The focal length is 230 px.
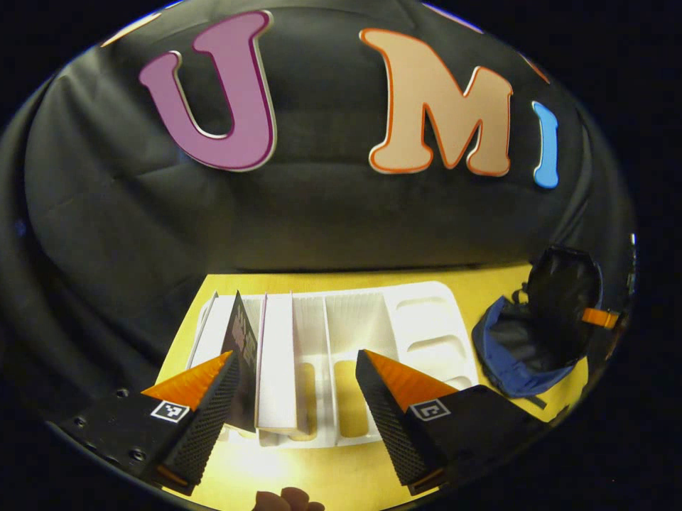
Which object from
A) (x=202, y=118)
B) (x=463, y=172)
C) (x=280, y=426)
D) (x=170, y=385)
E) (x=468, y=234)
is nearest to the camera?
(x=170, y=385)

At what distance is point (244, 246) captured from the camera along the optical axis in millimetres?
470

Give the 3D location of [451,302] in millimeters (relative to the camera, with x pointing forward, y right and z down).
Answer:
(288, 158, 73)

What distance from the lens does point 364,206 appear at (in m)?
0.410

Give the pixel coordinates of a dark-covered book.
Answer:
(243,348)

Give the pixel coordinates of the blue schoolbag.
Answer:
(530, 348)

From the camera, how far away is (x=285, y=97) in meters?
0.242

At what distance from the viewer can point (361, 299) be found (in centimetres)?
31.2

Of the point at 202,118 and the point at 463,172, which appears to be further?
the point at 463,172

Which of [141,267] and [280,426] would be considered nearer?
[280,426]

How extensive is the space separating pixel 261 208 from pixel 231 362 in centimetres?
34.4

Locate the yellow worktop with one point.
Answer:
[285,469]

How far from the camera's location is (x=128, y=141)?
0.217 meters

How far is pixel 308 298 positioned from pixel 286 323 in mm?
82

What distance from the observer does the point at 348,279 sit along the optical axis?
557 mm

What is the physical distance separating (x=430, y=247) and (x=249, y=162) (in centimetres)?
43.0

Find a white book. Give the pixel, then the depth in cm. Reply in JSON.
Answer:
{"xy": [278, 362], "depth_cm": 17.6}

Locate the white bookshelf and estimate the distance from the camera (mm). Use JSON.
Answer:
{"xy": [420, 319], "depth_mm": 277}

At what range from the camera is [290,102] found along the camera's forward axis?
250mm

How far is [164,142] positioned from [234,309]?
34.7 cm

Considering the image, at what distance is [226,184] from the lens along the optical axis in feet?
1.150

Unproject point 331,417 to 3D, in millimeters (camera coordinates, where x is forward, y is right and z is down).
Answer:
(284, 0, 301)
